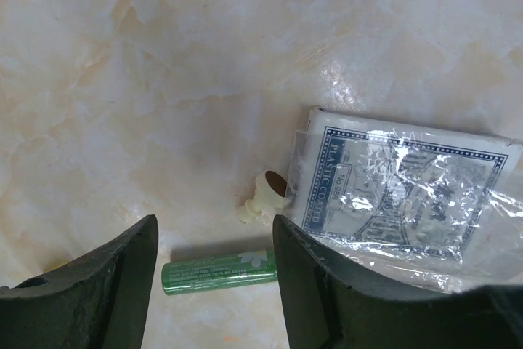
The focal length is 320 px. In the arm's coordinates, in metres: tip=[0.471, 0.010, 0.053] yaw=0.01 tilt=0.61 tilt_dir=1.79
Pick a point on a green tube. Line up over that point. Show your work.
Green tube: at (233, 270)
Spot straight below the gripper: (224, 198)
Error right in the image ≈ 0.007 m
Error up in the image ≈ -0.037 m
Image right, in the arm's axes = (cos(yaw), sin(yaw)) = (cos(0.01), sin(0.01)) = (1.000, 0.010)
Image up, in the arm's axes = (-sin(yaw), cos(yaw)) = (-0.010, 1.000)
Move = error right × image right + error up × image up = 0.007 × (1.000, 0.010) + (-0.037) × (-0.010, 1.000) = (0.007, -0.037) m
New position = tip + move = (0.471, 0.010) + (0.007, -0.037) = (0.478, -0.027) m
Length of the move = √(0.007² + (-0.037)²) = 0.038 m
Already lined up (within 0.02 m)? 0.038 ≥ 0.02, so no
